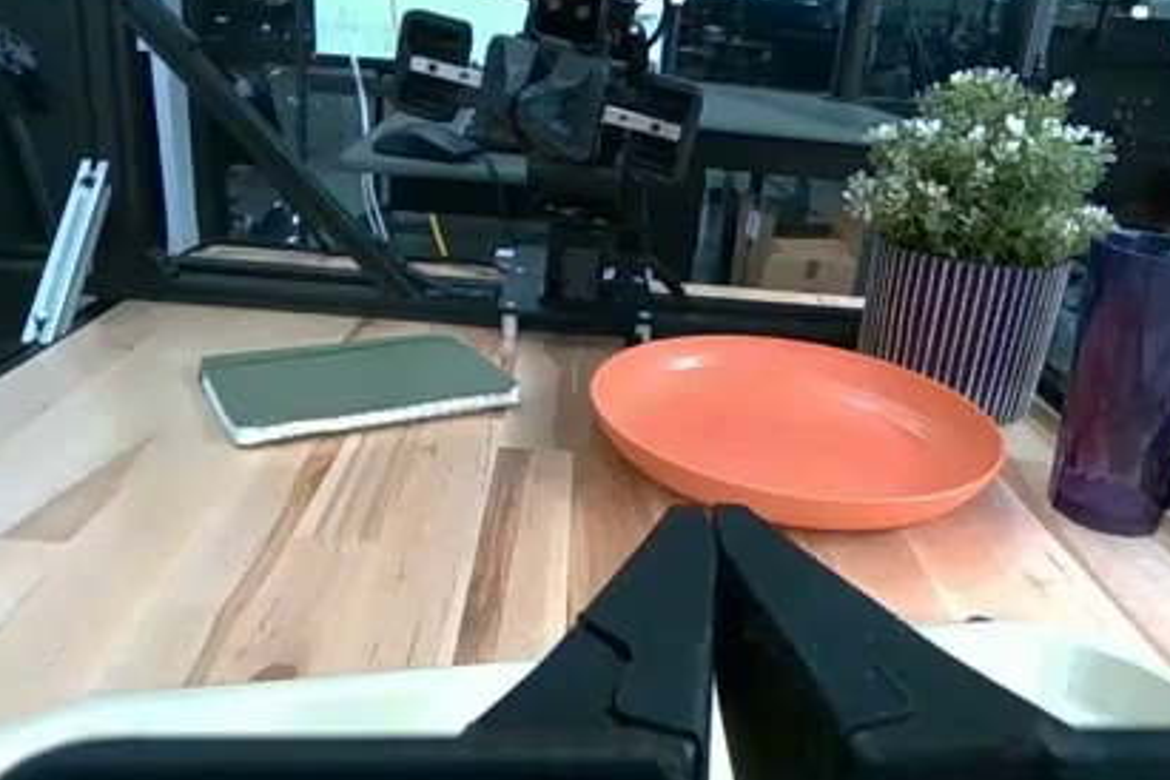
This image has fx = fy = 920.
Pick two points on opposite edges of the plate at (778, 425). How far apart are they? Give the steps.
True span ≈ 24.3 cm
Opposite edges: (592, 401), (997, 468)
Span in the image = sqrt((997 - 592)^2 + (468 - 401)^2) = 411 px
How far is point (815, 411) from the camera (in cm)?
65.1
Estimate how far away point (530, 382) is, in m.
0.652
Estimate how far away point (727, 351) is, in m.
0.691
